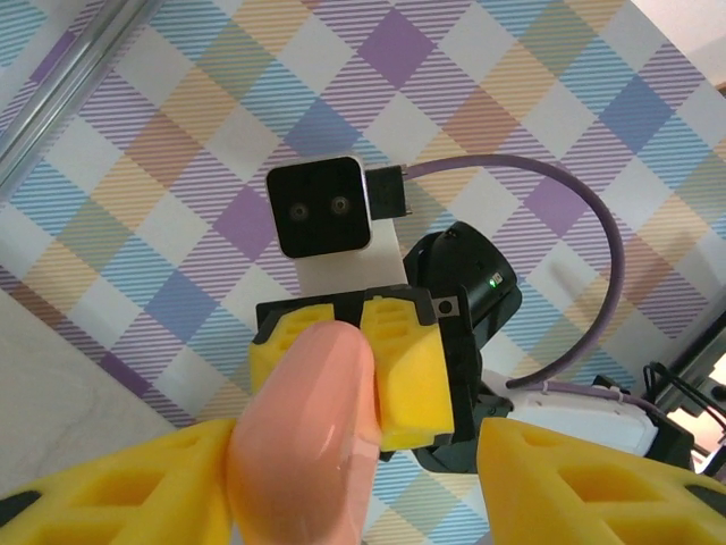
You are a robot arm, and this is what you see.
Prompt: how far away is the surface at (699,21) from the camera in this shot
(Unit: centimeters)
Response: about 134.3cm

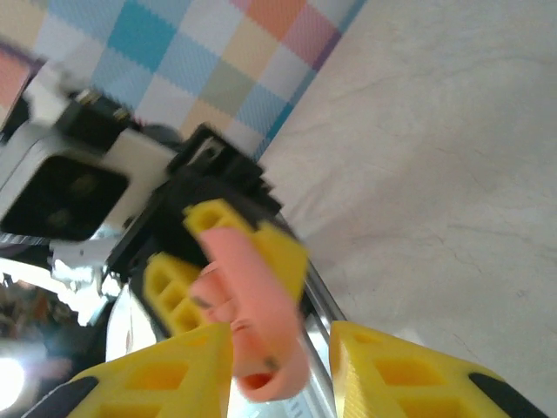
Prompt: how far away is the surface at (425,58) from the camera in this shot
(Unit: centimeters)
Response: about 46.8cm

